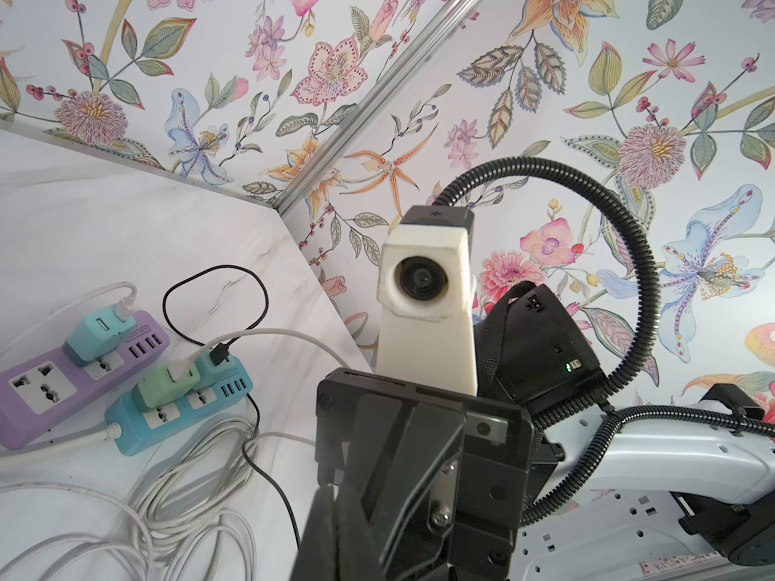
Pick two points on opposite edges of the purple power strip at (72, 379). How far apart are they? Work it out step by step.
Actual size ≈ 5.3 cm
Edge pixels: (53, 349), (88, 403)
Apparent size = √((88 − 53)² + (403 − 349)²) = 64 px
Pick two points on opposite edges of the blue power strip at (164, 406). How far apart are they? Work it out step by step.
Actual size ≈ 15.5 cm
Edge pixels: (121, 428), (243, 367)
Apparent size = √((243 − 121)² + (428 − 367)²) = 136 px
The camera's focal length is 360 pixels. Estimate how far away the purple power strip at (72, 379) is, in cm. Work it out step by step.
Depth = focal length × actual size / apparent size = 360 × 5.3 / 64 = 29.8 cm
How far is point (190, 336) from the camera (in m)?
0.463
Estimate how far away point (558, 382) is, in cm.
19.4
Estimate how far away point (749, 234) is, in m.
0.551
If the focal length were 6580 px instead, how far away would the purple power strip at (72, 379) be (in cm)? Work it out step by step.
Depth = focal length × actual size / apparent size = 6580 × 5.3 / 64 = 544.9 cm
